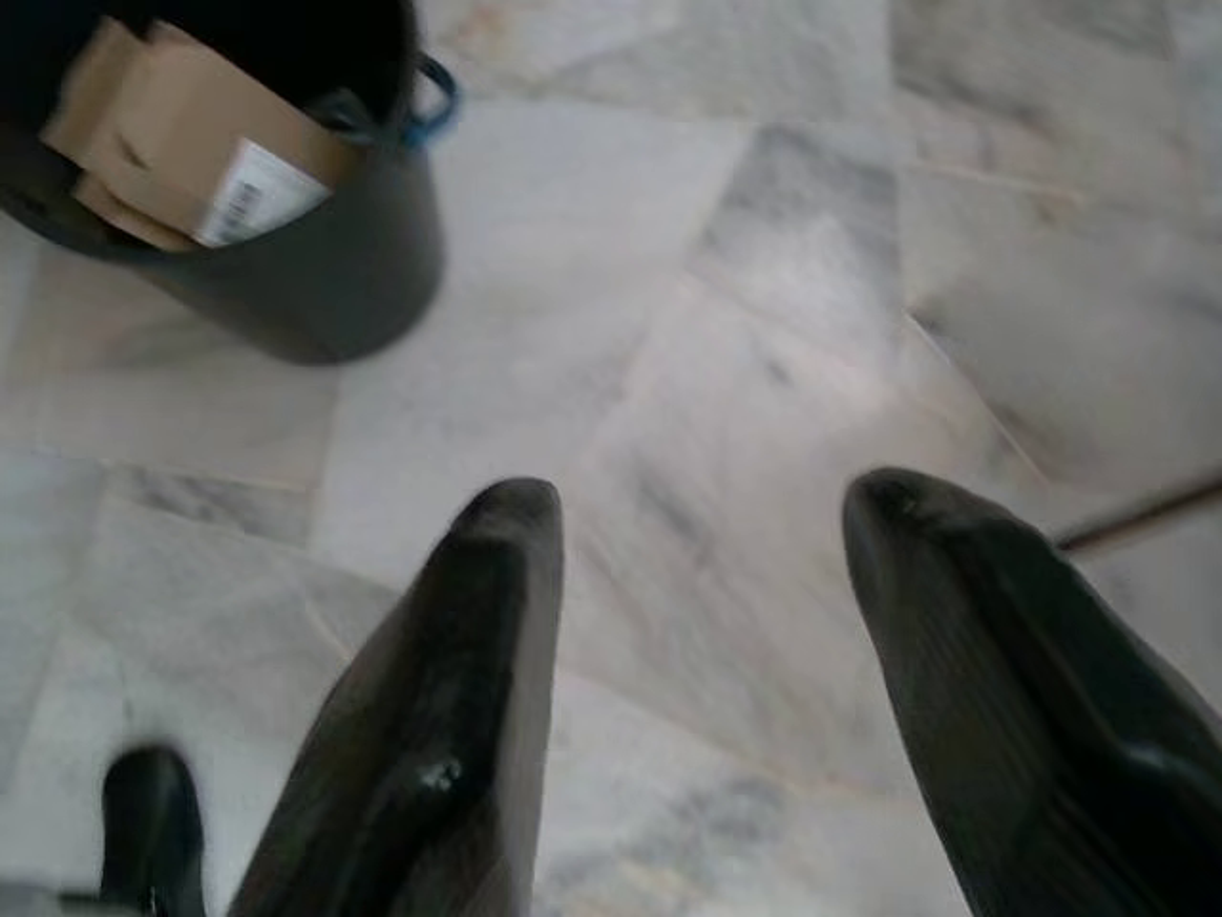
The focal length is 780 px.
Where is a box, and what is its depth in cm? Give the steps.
Pixel: (188, 148)
Edges: (133, 233), (243, 73)
Apparent size = sqrt((243 - 133)**2 + (233 - 73)**2) = 194 px
Actual size ~ 14.8 cm
Depth = focal length * actual size / apparent size = 780 * 14.8 / 194 = 59.5 cm
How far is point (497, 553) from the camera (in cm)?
7.1
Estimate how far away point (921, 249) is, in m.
0.78
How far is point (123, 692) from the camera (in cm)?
67.0
